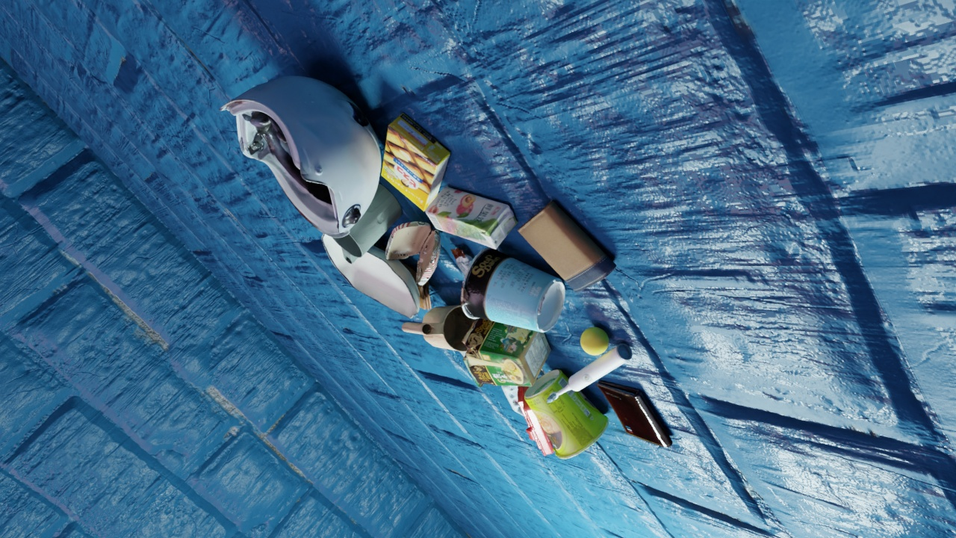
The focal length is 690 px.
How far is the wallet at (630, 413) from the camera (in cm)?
110.1
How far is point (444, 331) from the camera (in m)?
1.222
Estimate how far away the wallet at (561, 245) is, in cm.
86.1
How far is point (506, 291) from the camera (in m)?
0.918
